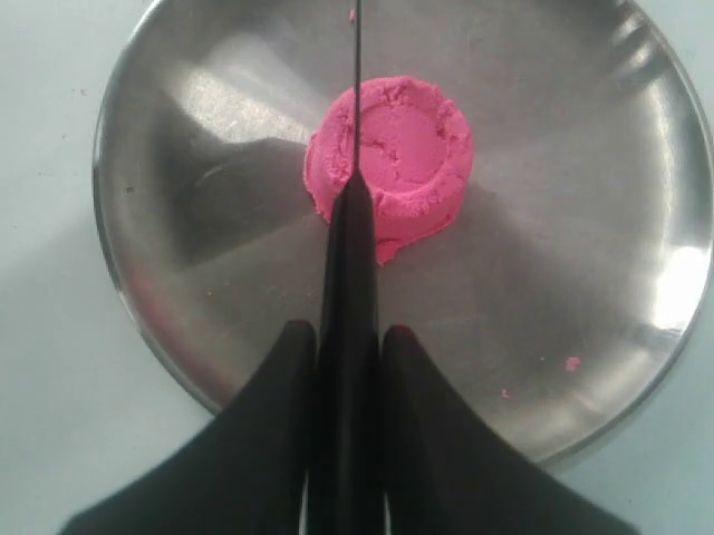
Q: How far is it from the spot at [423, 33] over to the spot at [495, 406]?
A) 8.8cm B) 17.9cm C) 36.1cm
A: B
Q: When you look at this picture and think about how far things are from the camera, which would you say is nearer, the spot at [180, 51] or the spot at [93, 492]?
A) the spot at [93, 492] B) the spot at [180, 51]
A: A
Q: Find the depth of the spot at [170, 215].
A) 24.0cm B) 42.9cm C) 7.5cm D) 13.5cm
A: A
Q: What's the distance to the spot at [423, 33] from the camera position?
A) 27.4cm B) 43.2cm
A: A
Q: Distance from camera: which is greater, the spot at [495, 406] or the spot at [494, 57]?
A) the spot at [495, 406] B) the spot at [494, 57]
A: B
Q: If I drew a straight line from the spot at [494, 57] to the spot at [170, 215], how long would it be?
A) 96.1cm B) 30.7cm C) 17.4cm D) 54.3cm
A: C
